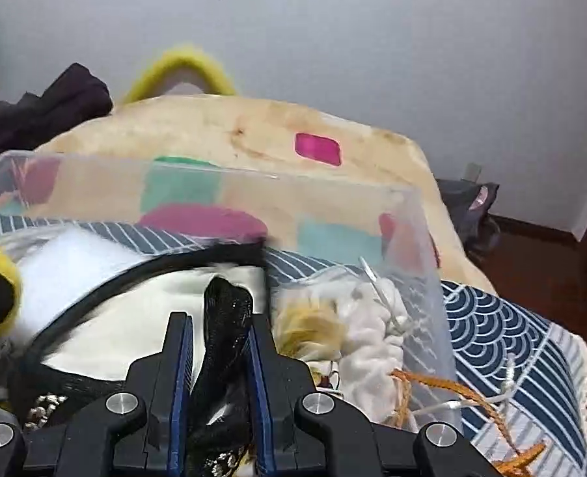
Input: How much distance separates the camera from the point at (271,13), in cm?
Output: 128cm
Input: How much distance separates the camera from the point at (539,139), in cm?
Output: 158cm
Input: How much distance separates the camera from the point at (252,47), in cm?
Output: 136cm
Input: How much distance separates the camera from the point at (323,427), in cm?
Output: 7cm
